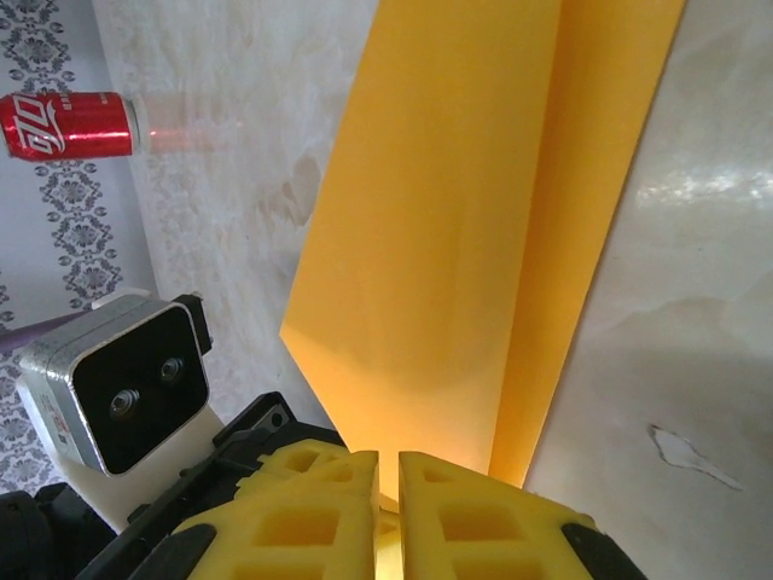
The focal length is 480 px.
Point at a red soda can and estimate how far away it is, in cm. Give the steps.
Position in the image: (46, 126)
Edges: (68, 94), (69, 159)
Size in the image = √((69 − 68)² + (159 − 94)²) = 65 px
Physical size ≈ 6.2 cm
Depth = focal length × physical size / size in the image = 480 × 6.2 / 65 = 45.8 cm
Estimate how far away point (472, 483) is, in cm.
7.5
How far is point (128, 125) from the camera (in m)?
0.486
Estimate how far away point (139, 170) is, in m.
0.548
